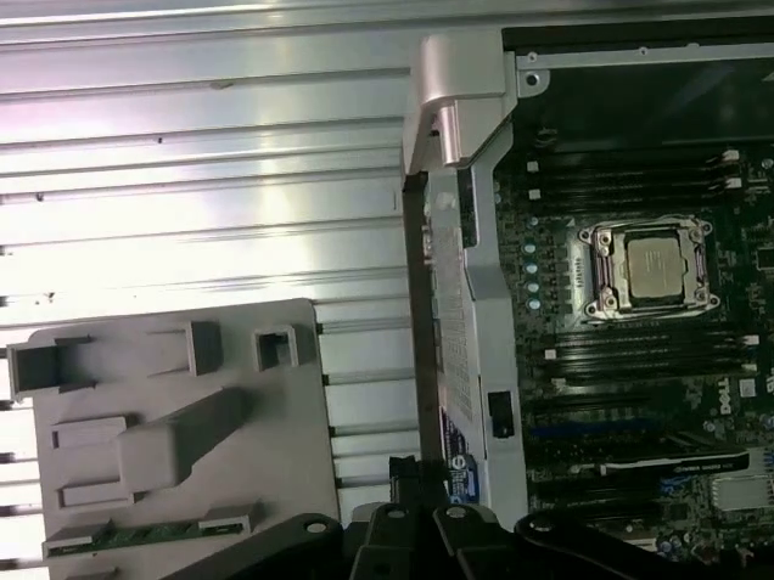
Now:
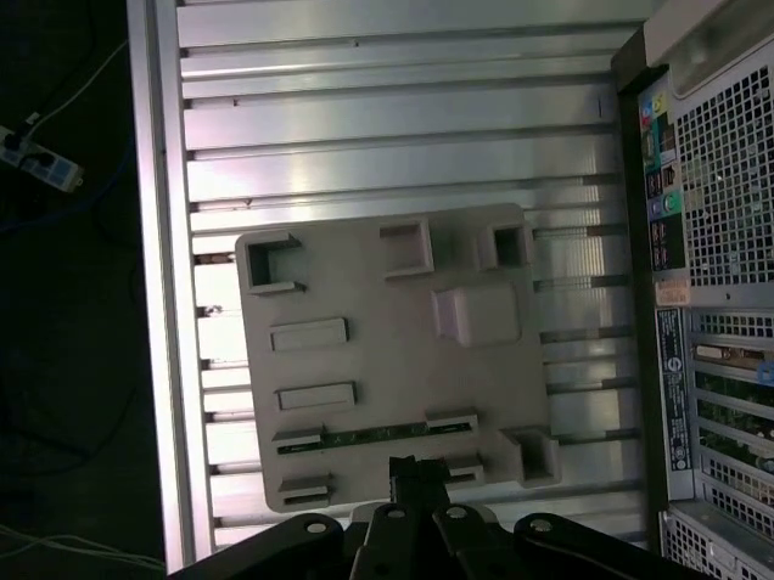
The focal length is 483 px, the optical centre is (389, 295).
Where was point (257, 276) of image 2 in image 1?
[33, 376]
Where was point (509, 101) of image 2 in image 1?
[304, 196]
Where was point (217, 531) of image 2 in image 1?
out of view
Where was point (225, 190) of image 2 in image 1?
[30, 284]
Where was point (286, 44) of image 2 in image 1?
[89, 142]
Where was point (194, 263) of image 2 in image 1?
out of view
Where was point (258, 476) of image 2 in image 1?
[46, 571]
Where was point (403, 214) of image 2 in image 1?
[197, 308]
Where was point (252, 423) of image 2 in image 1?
[43, 518]
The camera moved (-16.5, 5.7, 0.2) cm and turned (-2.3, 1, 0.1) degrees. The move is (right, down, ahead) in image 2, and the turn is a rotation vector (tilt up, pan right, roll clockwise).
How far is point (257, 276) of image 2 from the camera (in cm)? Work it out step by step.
In image 1: (33, 376)
Lens distortion: small
With the camera's turn undone = (33, 376) rotated by (2.3, -1, -0.1) degrees = (22, 358)
Disparity in x = 22 - 257 = -235 px
Pixels from centre = 22 - 389 = -367 px
Depth = (focal length · move right - pixels from centre · move ahead) / disparity = (483 · (-16.5) - (-367) · 0.2) / (-235) = (-7969.5 - (-73.4)) / (-235) = -7896.1 / (-235) = 33.6 cm
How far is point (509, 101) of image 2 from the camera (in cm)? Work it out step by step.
In image 1: (304, 196)
Lens distortion: small
With the camera's turn undone = (304, 196) rotated by (2.3, -1, -0.1) degrees = (294, 175)
Disparity in x = 294 - 509 = -215 px
Pixels from centre = 294 - 389 = -95 px
Depth = (focal length · move right - pixels from centre · move ahead) / disparity = (483 · (-16.5) - (-95) · 0.2) / (-215) = (-7969.5 - (-19)) / (-215) = -7950.5 / (-215) = 37.0 cm
